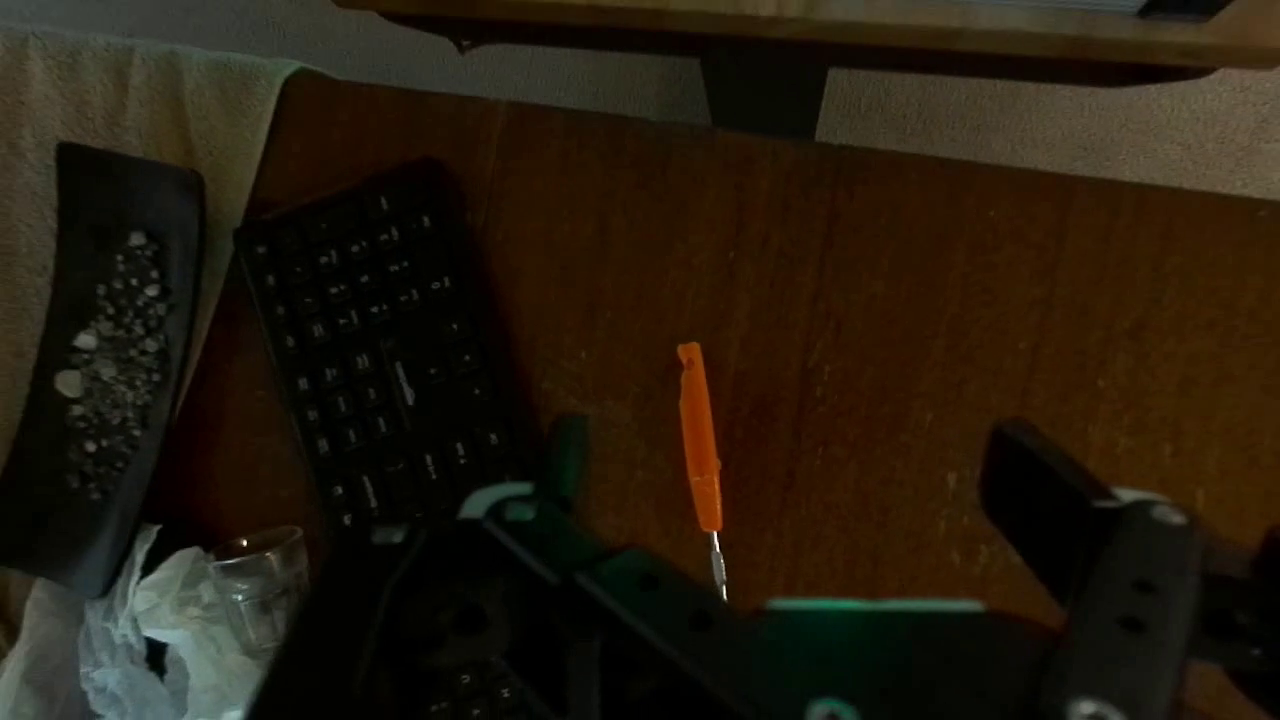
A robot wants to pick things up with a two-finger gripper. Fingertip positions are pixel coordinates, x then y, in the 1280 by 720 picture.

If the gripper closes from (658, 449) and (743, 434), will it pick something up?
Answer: Yes

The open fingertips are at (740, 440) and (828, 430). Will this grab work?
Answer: No

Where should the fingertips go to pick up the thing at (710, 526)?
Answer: [[668, 450], [736, 442]]

